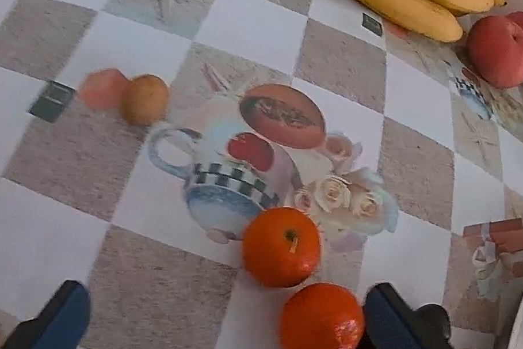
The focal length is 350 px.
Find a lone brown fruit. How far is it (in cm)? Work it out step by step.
Position in the image: (145, 107)
Endpoints: (138, 126), (152, 75)
Size in the image = sqrt((152 - 138)^2 + (126 - 75)^2) = 53 px
Actual size ≈ 2.7 cm
Depth = focal length * actual size / size in the image = 350 * 2.7 / 53 = 17.8 cm
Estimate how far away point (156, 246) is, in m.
0.17
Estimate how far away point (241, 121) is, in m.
0.20
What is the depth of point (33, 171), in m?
0.17
